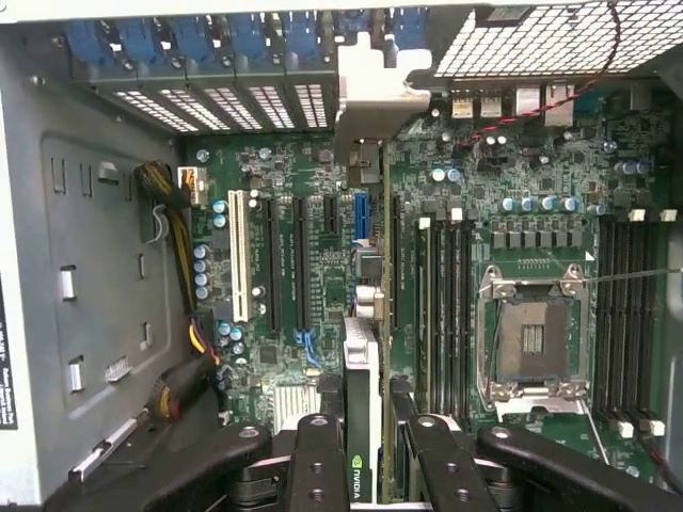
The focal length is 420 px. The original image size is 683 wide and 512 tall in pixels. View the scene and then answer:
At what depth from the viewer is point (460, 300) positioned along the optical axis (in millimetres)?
284

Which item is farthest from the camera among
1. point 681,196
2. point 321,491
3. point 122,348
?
point 681,196

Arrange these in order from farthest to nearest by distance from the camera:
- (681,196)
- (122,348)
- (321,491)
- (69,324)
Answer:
(681,196)
(122,348)
(69,324)
(321,491)

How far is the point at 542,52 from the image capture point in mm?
203

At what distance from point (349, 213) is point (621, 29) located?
16.8cm

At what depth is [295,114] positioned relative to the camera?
0.765ft

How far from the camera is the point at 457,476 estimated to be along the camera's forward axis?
8.1 cm

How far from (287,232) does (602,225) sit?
210 millimetres

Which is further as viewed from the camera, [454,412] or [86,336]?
[454,412]

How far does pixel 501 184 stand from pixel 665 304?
5.55 inches

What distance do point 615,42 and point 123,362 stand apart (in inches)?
10.51

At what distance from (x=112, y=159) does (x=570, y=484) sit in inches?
8.60

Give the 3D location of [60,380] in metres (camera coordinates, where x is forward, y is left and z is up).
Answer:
(0.162, 0.109, -0.046)

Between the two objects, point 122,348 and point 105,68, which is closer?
point 105,68

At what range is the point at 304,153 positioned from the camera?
0.279 metres

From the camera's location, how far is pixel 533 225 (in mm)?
280

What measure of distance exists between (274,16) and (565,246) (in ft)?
0.758

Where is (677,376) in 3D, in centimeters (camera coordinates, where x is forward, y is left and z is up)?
(28.0, -22.7, -7.7)

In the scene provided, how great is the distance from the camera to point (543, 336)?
28.6cm

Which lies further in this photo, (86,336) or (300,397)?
(300,397)

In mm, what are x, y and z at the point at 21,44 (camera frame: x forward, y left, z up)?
(147, 112, 77)

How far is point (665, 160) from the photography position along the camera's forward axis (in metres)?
0.275

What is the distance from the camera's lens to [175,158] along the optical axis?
0.277m
